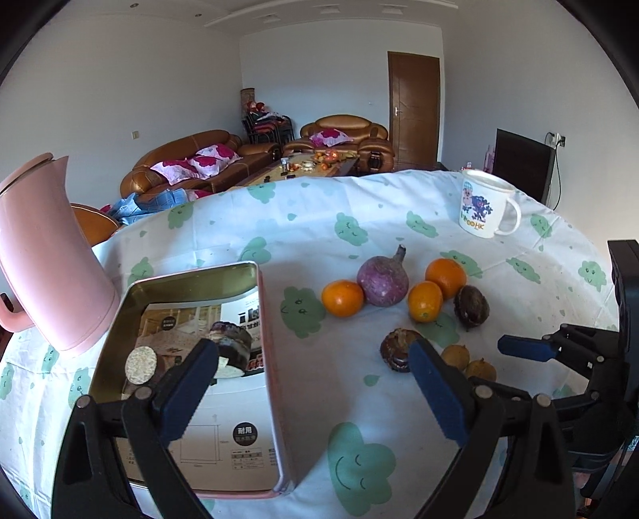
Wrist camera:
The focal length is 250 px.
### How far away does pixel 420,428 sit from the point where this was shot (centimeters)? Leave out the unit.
13.7

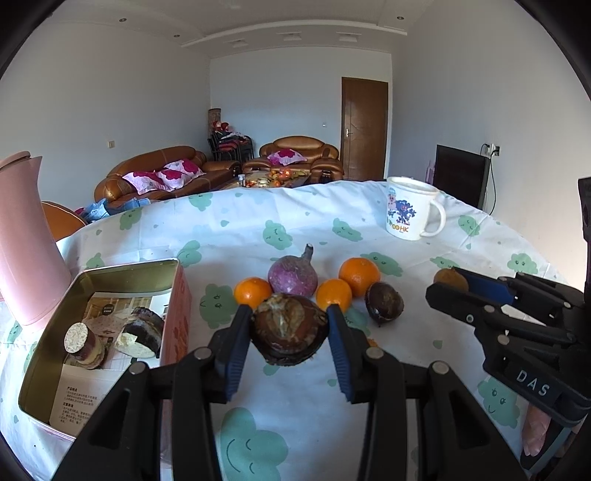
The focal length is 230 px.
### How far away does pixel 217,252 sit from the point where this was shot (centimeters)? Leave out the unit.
32.0

